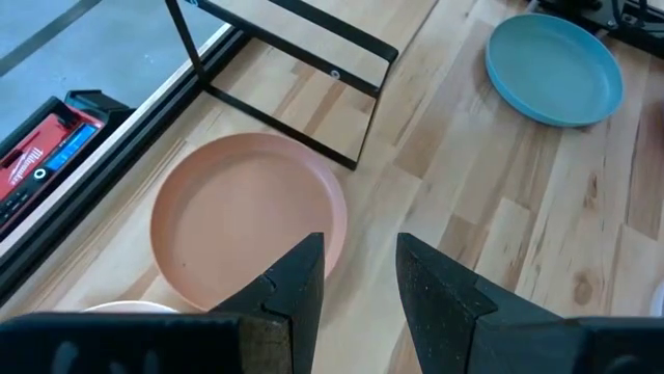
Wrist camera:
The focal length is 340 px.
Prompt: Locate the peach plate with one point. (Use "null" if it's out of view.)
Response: column 244, row 217

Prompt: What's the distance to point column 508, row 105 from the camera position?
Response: Point column 508, row 105 is at a depth of 43.5 cm.

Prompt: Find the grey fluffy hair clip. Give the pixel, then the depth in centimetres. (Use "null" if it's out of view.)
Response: null

